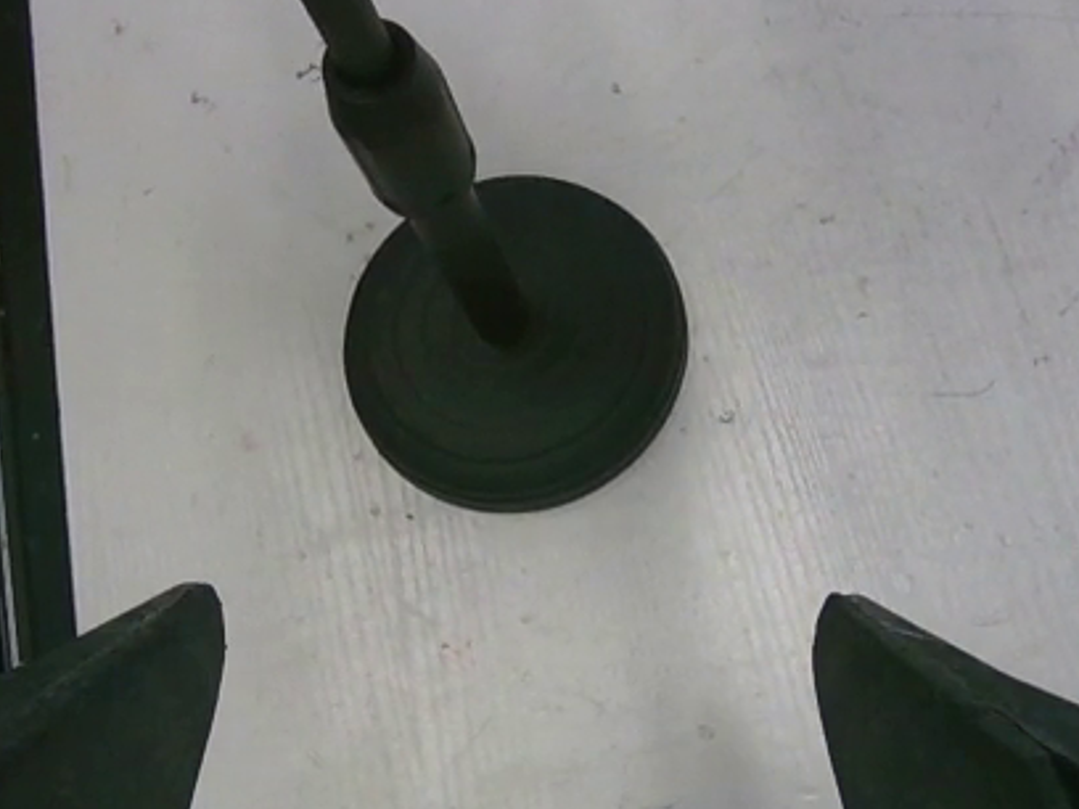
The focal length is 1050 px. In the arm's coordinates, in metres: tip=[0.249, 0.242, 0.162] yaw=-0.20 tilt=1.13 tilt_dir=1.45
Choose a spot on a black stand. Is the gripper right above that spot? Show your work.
Black stand: pixel (517, 347)
Spot straight below the gripper: (617, 689)
Offset right in the picture: about -0.028 m
Offset up in the picture: about 0.102 m
Picture right, in the arm's axes = (cos(yaw), sin(yaw)) = (cos(-0.20), sin(-0.20)) = (0.980, -0.199)
Picture up, in the arm's axes = (-sin(yaw), cos(yaw)) = (0.199, 0.980)
Move = offset right * picture right + offset up * picture up = -0.028 * (0.980, -0.199) + 0.102 * (0.199, 0.980) = (-0.007, 0.106) m
Goal = tip + move = (0.249, 0.242) + (-0.007, 0.106) = (0.242, 0.348) m
Distance to move = sqrt((-0.007)^2 + 0.106^2) = 0.106 m
Lined up (within 0.02 m)? 0.106 >= 0.02, so no
